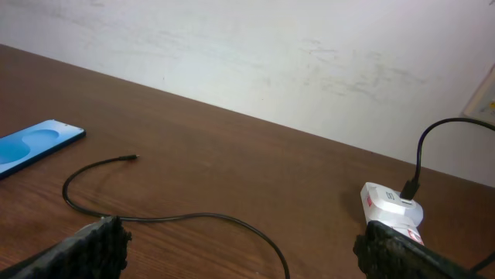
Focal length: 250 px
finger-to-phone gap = 16.4in
